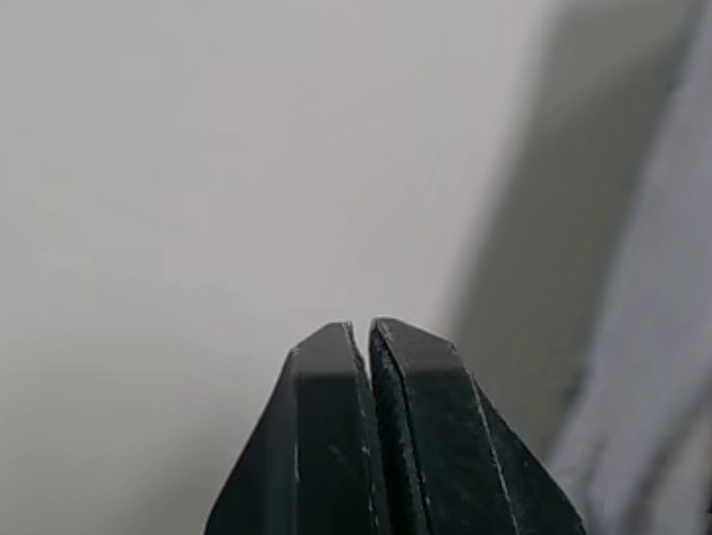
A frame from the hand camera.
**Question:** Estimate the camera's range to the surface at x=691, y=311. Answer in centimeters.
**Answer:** ~14.5 centimeters

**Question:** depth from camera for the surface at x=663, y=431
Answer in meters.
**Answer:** ~0.137 meters

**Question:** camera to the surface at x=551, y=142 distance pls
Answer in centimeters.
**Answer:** ~16.2 centimeters

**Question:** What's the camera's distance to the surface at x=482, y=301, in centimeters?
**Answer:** ~15.2 centimeters

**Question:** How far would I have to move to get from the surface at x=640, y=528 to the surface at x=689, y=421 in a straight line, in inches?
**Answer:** ~0.8 inches

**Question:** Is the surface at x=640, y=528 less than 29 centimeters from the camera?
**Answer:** yes

